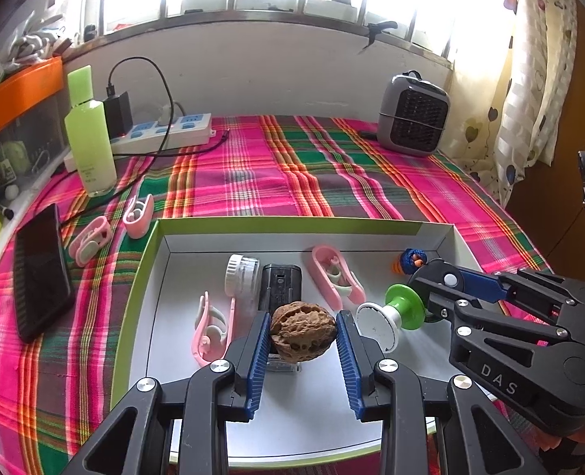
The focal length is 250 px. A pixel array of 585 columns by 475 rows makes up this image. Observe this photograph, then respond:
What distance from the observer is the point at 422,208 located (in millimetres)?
264

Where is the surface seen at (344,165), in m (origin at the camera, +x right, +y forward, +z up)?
(0.066, 0.305, 0.092)

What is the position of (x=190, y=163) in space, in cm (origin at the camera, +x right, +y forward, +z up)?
(-12.5, 27.9, 9.2)

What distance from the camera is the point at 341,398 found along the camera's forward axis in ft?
0.391

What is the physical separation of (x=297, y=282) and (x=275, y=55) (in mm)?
484

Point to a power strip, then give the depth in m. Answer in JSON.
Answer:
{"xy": [187, 134], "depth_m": 0.308}

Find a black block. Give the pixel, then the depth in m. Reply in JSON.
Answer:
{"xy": [280, 289], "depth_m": 0.145}

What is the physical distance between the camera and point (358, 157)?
33.9 cm

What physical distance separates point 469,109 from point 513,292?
62.4cm

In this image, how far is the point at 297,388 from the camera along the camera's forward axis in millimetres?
122

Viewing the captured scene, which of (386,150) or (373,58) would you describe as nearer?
(386,150)

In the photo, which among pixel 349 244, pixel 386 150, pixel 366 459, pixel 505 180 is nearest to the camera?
pixel 366 459

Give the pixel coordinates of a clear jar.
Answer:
[242,275]

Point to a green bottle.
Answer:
(89, 137)

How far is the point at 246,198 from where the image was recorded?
0.239m

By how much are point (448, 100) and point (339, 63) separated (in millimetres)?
262

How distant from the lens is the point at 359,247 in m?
0.195

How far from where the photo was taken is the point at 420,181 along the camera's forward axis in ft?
1.039

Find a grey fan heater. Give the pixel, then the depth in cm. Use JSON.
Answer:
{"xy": [414, 117], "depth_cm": 32.8}

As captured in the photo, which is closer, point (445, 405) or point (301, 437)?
point (445, 405)

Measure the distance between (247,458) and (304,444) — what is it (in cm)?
3.2

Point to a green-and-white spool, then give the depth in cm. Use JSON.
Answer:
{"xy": [388, 314], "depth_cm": 12.8}

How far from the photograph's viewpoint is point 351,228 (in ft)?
0.594
